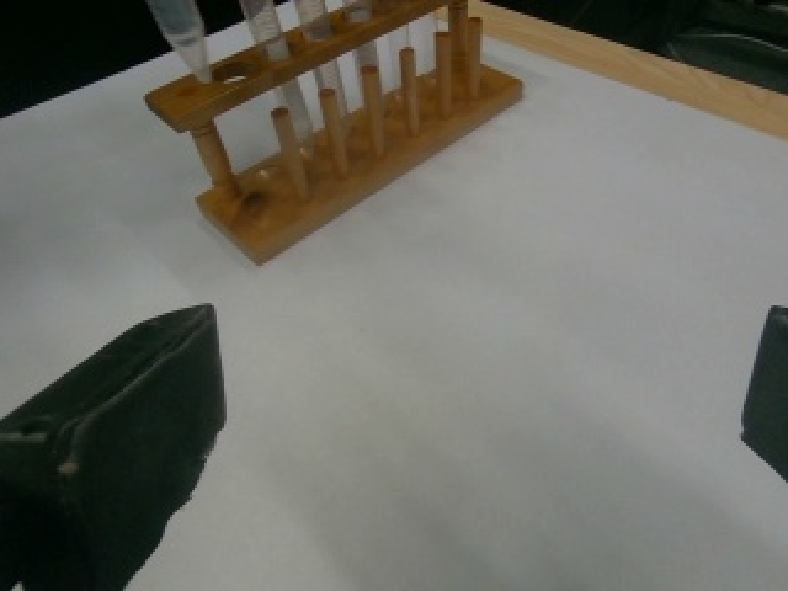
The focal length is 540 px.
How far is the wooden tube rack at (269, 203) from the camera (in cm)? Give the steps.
True size: about 10.1 cm
Opposite edges: (290, 33), (384, 183)
Apparent size = sqrt((384 - 290)^2 + (183 - 33)^2) = 177 px
Depth = focal length * true size / apparent size = 540 * 10.1 / 177 = 30.8 cm
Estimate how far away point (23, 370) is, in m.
0.271
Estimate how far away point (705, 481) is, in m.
0.214
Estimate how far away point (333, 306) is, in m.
0.286
